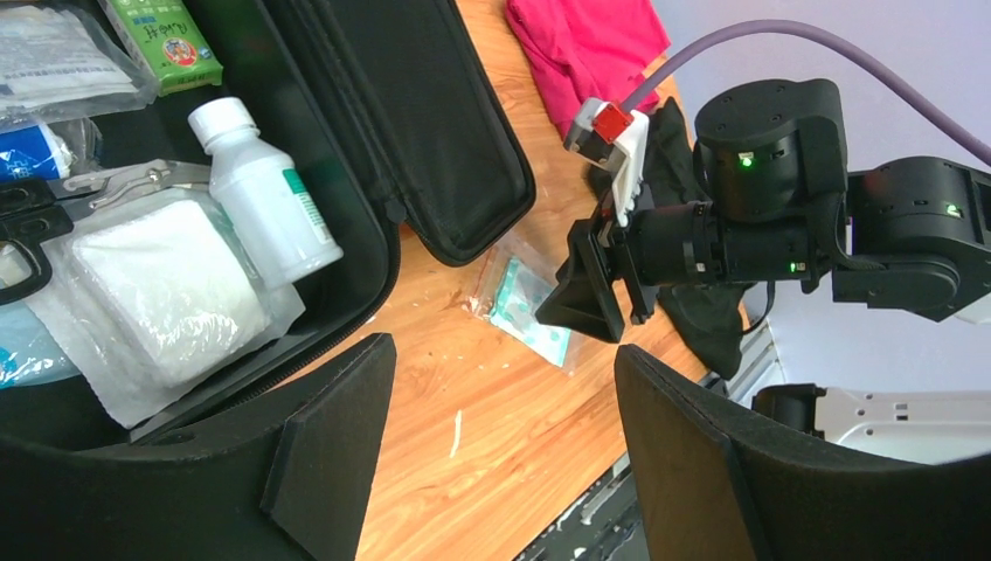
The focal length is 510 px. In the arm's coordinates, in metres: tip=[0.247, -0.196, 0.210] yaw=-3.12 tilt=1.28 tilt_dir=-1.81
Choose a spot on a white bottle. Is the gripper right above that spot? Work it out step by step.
White bottle: pixel (260, 193)
Going straight down, the gripper lands at: (281, 392)
Gap right in the image ≈ -0.043 m
Gap up in the image ≈ 0.093 m
Image right, in the arm's axes = (cos(yaw), sin(yaw)) = (cos(-3.12), sin(-3.12)) = (-1.000, -0.022)
Image up, in the arm's axes = (-sin(yaw), cos(yaw)) = (0.022, -1.000)
Move = gap right × image right + gap up × image up = -0.043 × (-1.000, -0.022) + 0.093 × (0.022, -1.000) = (0.045, -0.092) m
New position = tip + move = (0.247, -0.196) + (0.045, -0.092) = (0.292, -0.288) m
Distance to move = √(0.045² + (-0.092)²) = 0.102 m
Lined up (within 0.02 m)? 0.102 ≥ 0.02, so no
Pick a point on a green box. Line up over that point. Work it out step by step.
Green box: pixel (156, 28)
Going straight down, the gripper lands at: (281, 392)
Gap right in the image ≈ -0.102 m
Gap up in the image ≈ 0.173 m
Image right, in the arm's axes = (cos(yaw), sin(yaw)) = (cos(-3.12), sin(-3.12)) = (-1.000, -0.022)
Image up, in the arm's axes = (-sin(yaw), cos(yaw)) = (0.022, -1.000)
Move = gap right × image right + gap up × image up = -0.102 × (-1.000, -0.022) + 0.173 × (0.022, -1.000) = (0.106, -0.171) m
New position = tip + move = (0.247, -0.196) + (0.106, -0.171) = (0.353, -0.367) m
Distance to move = √(0.106² + (-0.171)²) = 0.201 m
Lined up before moving (within 0.02 m)? 0.201 ≥ 0.02, so no
